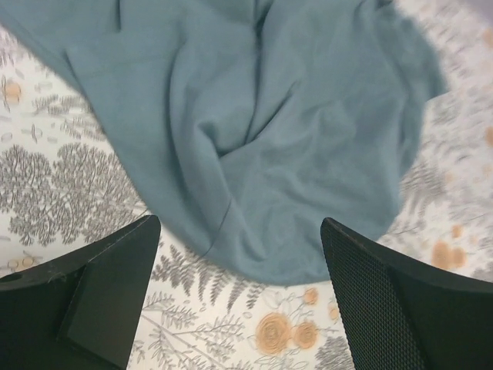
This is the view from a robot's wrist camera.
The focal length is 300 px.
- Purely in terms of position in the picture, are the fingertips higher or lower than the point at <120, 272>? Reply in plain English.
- In the picture, the fingertips appear higher than the point at <120, 272>.
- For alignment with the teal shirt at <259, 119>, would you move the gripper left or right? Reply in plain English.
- Measured against the claw, the teal shirt at <259, 119> lies right.
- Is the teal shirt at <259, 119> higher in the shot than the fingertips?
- Yes.
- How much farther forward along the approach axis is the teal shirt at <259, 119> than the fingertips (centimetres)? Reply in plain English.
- The approach depth from the fingertips to the teal shirt at <259, 119> is about 14.6 centimetres.
